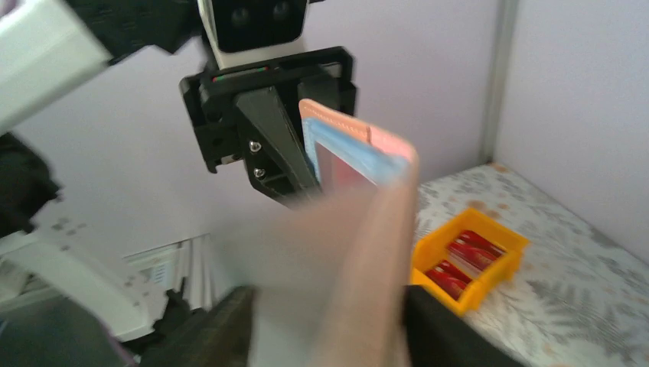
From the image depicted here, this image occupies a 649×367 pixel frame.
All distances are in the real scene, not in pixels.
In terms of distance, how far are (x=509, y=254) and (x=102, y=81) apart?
726 mm

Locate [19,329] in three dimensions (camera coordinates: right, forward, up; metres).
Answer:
(-0.596, 0.635, -0.278)

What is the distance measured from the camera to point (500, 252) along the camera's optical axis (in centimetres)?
57.1

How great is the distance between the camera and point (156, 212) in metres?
0.711

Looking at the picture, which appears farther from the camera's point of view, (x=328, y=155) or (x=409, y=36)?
(x=409, y=36)

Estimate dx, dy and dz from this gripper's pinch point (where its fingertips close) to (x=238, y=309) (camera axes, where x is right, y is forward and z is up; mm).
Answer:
(-25, -8, 1)

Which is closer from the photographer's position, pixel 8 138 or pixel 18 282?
pixel 8 138

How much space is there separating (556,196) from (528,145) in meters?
0.125

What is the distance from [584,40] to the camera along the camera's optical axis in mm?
547

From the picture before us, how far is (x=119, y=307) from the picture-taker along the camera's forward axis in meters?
0.389

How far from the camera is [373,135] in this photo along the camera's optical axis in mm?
113

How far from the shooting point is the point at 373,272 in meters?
0.082

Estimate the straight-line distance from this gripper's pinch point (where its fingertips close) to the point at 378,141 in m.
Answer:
0.054

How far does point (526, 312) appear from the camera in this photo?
0.516 metres

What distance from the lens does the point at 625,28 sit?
0.486 m

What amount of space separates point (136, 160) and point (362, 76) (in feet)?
1.564

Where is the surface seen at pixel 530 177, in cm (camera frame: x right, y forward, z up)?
(47.5, 75.5, 2.0)

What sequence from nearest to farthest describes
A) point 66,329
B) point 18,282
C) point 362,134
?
point 362,134 < point 66,329 < point 18,282

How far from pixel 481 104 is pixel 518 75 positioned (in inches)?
3.92

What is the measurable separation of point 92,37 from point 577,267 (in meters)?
0.727

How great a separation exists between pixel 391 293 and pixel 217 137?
0.453ft

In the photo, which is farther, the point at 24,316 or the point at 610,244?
the point at 24,316

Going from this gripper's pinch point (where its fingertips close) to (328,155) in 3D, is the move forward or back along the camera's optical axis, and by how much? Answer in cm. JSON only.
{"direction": "forward", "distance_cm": 3.9}

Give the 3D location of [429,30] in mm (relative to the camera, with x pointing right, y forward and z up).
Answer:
(207, 650, 310)

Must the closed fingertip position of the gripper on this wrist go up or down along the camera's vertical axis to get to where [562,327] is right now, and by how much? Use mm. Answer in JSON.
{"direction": "down", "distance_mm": 179}

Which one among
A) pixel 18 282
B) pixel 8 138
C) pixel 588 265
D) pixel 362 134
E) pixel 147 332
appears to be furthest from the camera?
pixel 18 282

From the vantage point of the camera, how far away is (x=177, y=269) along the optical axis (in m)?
0.701
